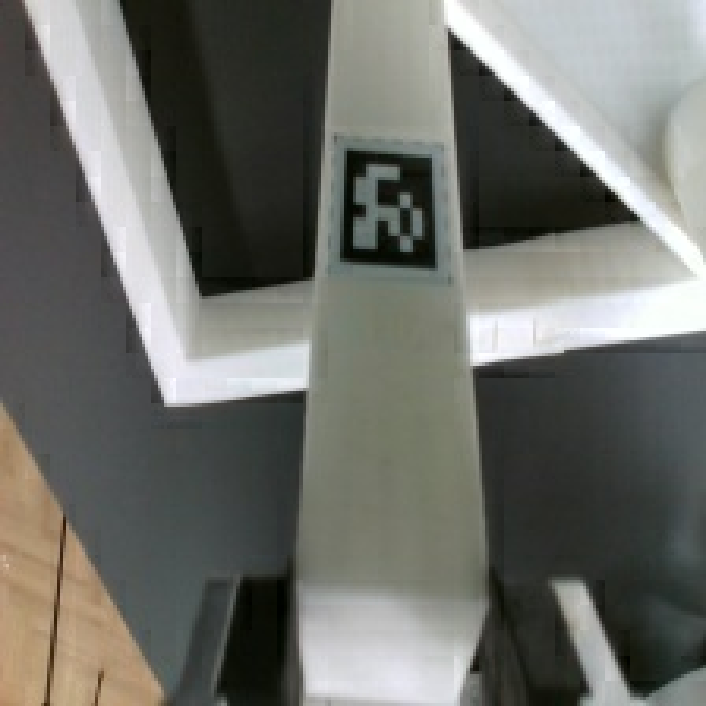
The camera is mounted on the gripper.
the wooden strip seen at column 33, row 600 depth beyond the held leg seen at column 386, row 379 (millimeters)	2184
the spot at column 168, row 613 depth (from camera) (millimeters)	449
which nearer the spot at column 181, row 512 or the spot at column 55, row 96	spot at column 55, row 96
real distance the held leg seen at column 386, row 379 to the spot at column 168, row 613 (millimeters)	424
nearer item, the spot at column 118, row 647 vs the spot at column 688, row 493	spot at column 688, row 493
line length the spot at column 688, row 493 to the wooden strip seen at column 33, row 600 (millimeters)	2638
